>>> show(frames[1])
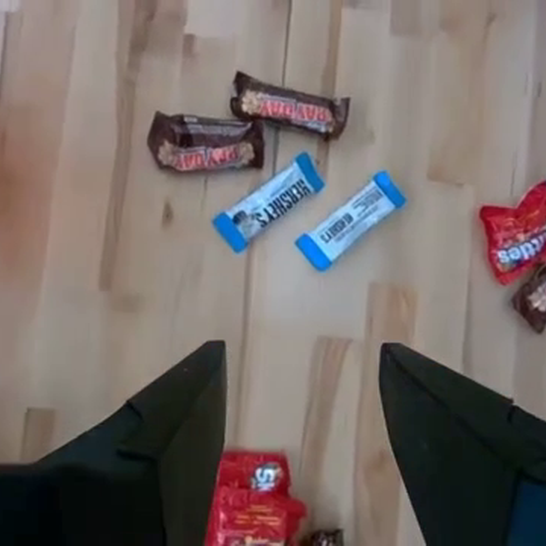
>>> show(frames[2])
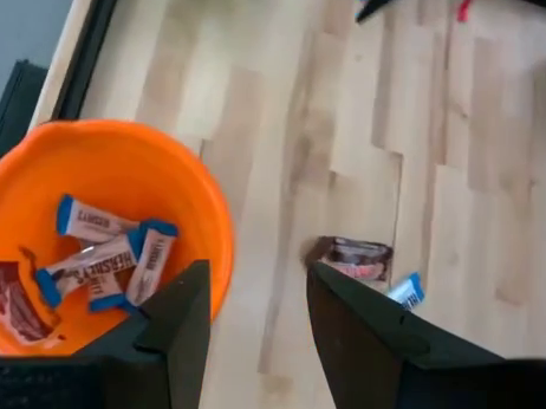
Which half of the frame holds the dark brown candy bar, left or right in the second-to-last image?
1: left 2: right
2

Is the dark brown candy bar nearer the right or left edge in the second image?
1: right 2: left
1

